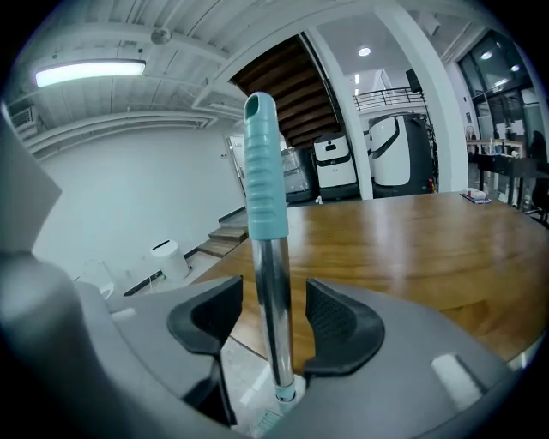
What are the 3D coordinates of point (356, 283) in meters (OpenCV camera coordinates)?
(0.130, 0.112, 0.170)

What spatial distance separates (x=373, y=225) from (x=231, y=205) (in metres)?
3.049

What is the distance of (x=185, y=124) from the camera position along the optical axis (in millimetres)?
1953

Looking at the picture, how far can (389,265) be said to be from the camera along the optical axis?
0.569 feet

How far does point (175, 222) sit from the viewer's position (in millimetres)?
1961

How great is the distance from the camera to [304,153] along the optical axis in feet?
7.304

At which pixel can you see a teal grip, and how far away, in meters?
[264, 164], 0.074 meters

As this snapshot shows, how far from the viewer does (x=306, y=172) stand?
2267 mm

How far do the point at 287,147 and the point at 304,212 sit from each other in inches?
121.84

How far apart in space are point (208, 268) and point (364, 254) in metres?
1.922

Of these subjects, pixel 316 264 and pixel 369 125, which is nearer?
pixel 316 264

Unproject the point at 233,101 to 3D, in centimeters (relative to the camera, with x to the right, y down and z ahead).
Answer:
(-86.2, -234.9, 215.7)

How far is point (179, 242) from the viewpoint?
1.987 m

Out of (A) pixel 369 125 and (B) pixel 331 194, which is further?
(B) pixel 331 194

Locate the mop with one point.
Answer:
(276,344)

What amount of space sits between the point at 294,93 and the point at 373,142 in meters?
1.614

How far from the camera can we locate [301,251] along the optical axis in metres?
0.296

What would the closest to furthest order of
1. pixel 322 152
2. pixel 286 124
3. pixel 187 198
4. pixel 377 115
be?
pixel 322 152 → pixel 187 198 → pixel 286 124 → pixel 377 115

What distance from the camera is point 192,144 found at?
2.244 metres
